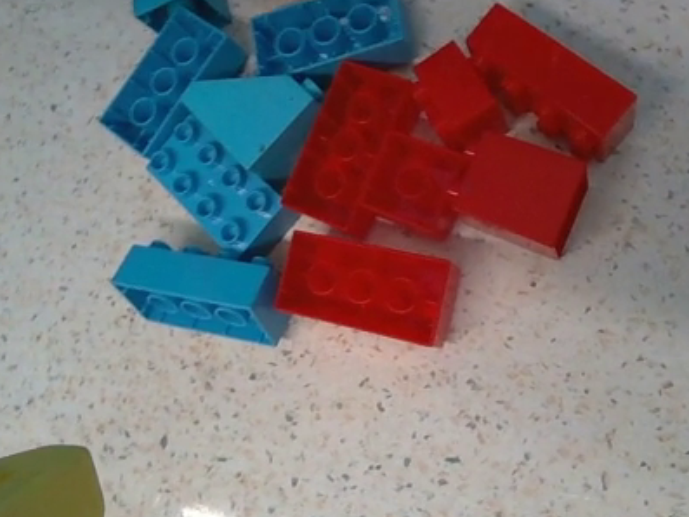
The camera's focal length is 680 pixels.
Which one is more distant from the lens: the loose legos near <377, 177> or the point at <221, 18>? The point at <221, 18>.
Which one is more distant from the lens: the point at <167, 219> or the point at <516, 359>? The point at <167, 219>.
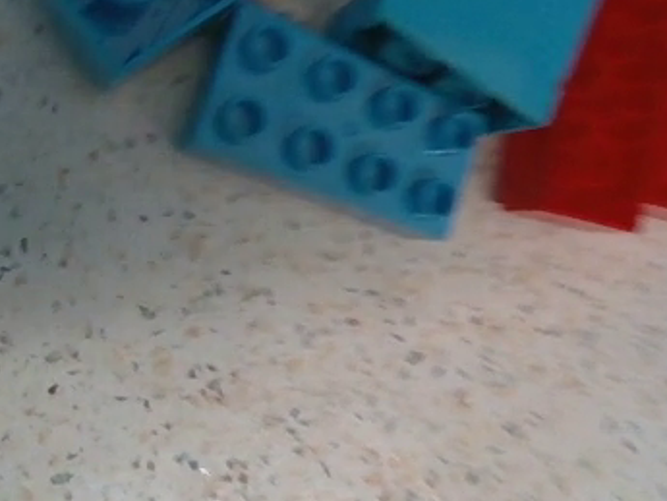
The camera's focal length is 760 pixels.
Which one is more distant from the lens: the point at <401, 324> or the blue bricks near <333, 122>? The point at <401, 324>.
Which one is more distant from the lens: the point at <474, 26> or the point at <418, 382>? The point at <418, 382>.
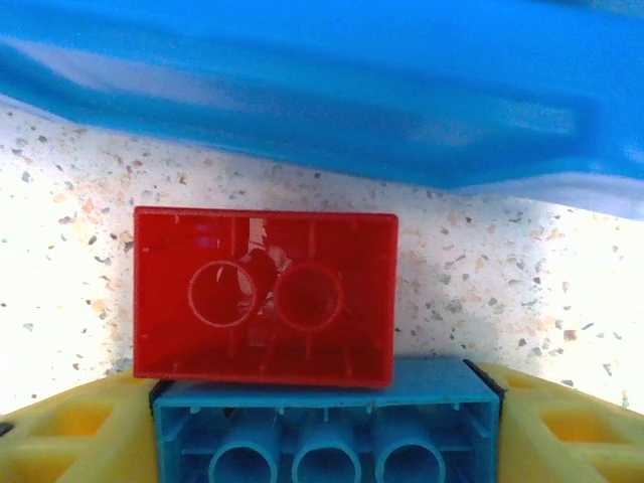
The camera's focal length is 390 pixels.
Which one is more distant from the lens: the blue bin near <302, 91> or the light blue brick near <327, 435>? The light blue brick.
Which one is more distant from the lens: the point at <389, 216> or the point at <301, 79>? The point at <389, 216>.
